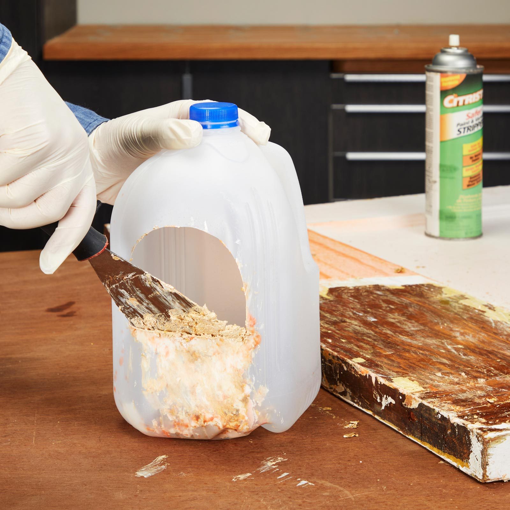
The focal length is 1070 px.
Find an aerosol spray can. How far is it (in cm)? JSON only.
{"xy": [454, 143], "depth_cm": 119.2}
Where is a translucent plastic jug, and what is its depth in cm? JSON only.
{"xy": [230, 286], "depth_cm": 86.0}
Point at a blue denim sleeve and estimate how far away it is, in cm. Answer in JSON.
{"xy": [86, 117], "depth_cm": 98.2}
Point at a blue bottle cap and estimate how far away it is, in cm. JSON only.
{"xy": [214, 114], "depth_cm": 80.3}
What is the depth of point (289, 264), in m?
0.804
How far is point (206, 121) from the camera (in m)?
0.804
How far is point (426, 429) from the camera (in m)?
0.787
